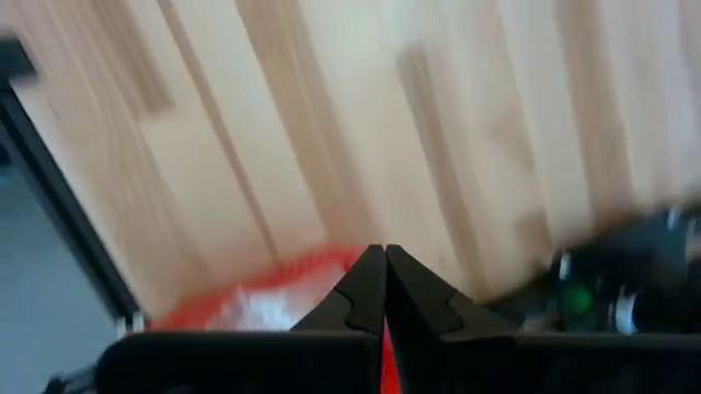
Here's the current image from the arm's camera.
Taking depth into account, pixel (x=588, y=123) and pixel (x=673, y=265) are 149 mm apart.
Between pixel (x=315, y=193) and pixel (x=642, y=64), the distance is 283 mm.
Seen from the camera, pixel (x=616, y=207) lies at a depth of 308 mm.
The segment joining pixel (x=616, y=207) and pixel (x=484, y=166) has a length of 136 mm.
